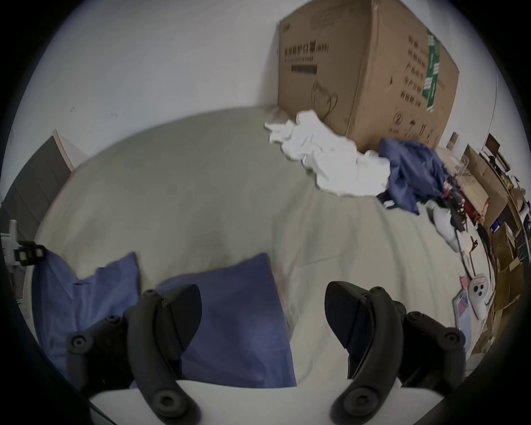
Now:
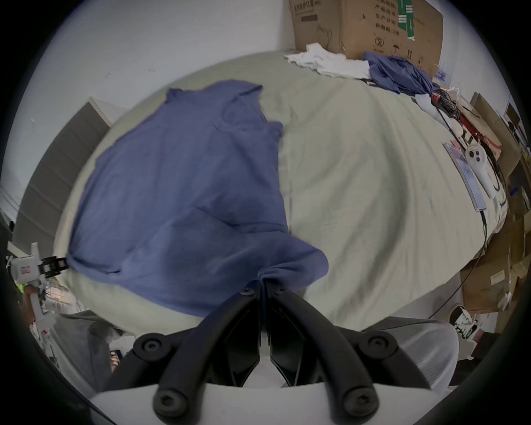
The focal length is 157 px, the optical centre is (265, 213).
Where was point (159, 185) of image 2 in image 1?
out of view
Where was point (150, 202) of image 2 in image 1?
out of view
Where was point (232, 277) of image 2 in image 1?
out of view
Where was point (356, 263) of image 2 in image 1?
out of view
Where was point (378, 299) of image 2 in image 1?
out of view
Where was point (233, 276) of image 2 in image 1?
out of view
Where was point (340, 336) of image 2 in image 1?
on the gripper
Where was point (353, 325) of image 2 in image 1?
out of view
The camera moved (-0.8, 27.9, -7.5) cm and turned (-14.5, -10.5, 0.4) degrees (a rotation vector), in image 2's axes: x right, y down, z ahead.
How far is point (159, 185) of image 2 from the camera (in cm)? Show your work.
Match in image 1: out of view, so can't triangulate
Depth by eye ≈ 19.1 cm
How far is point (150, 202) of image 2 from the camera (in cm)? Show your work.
Match in image 1: out of view, so can't triangulate
Depth by eye ≈ 18.0 cm
